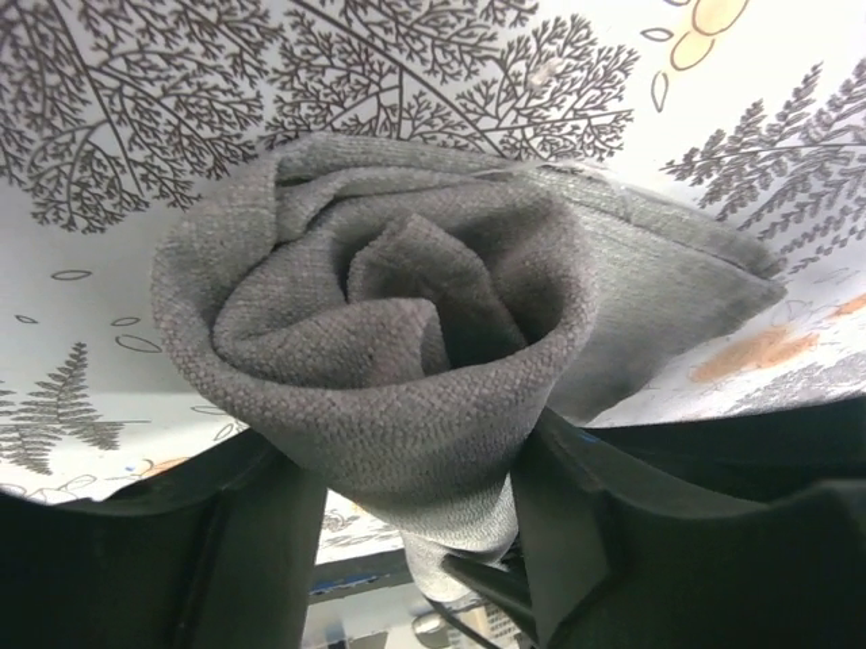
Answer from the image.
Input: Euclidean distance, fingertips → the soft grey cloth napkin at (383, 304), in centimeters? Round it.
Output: About 7 centimeters from the soft grey cloth napkin at (383, 304).
